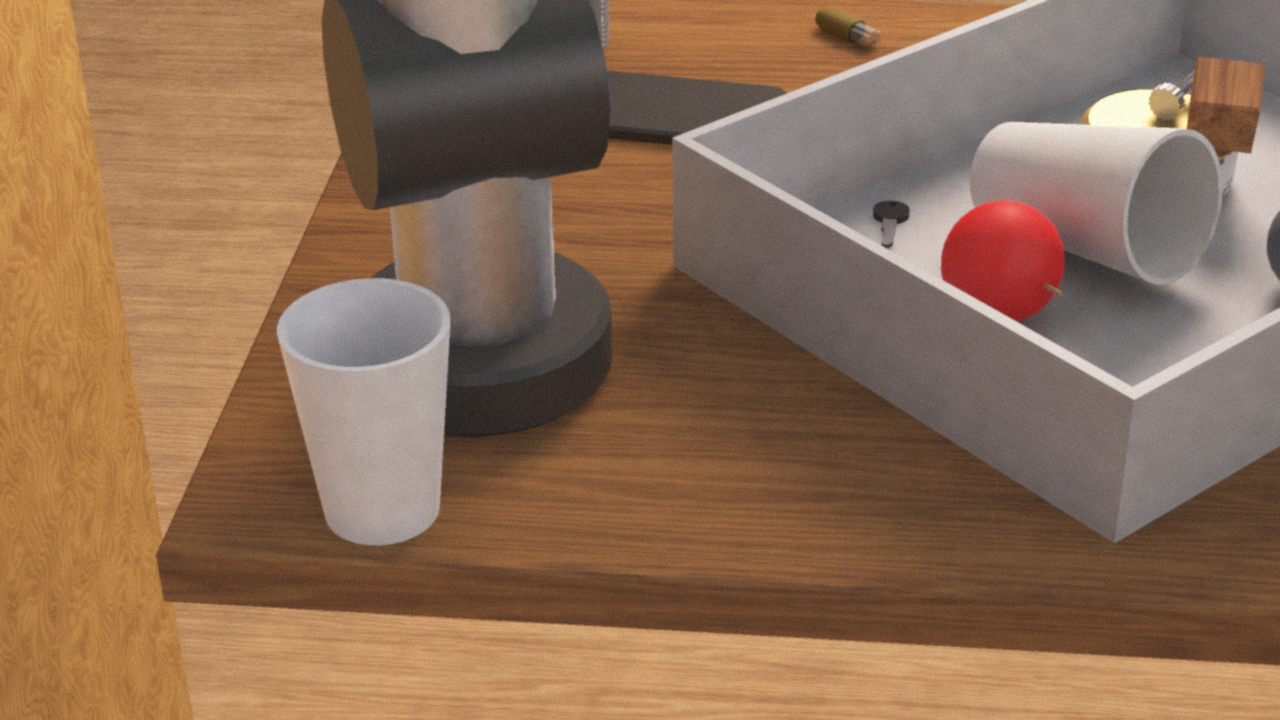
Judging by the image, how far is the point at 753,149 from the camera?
1.11 meters

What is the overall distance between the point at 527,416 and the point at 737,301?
149 millimetres

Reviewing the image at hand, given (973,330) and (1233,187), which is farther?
(1233,187)

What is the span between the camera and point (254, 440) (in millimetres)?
999

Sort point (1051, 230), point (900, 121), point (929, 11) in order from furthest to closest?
point (929, 11), point (900, 121), point (1051, 230)

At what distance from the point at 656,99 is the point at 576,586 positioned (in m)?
0.43

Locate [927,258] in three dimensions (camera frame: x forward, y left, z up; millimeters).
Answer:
(1121, -149, 53)

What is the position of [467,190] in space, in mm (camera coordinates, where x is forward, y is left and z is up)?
(953, 76, 75)

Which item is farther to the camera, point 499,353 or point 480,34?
point 499,353

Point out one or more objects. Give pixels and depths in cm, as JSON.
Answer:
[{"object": "plug", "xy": [846, 26], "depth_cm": 133.8}, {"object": "cup", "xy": [1100, 188], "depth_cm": 104.9}]

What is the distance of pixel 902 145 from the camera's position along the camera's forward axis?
1190mm

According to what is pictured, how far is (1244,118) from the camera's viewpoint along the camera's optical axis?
111.8 cm

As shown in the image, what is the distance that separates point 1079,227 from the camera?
3.494ft

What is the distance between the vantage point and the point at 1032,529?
93.5 cm

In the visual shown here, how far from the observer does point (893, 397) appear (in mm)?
1014

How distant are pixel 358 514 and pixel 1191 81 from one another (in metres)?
0.54

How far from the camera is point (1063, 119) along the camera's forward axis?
1249mm

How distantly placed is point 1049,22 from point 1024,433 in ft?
1.19
